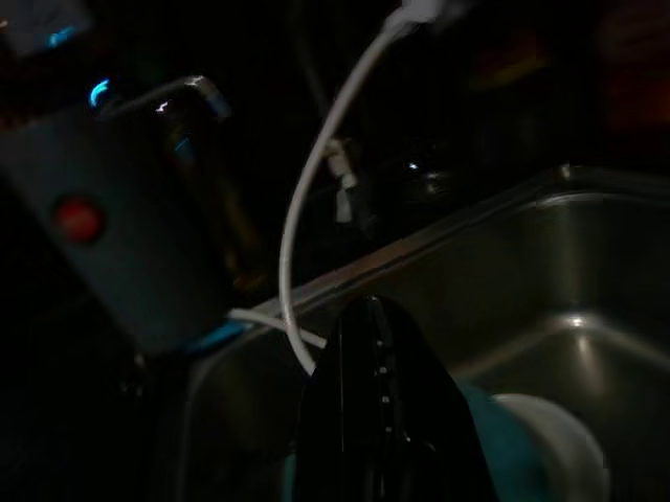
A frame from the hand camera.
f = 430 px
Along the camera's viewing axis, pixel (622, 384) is 18 in out.
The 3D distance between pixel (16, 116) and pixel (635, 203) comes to 23 in.
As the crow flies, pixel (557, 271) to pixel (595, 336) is 3 in.
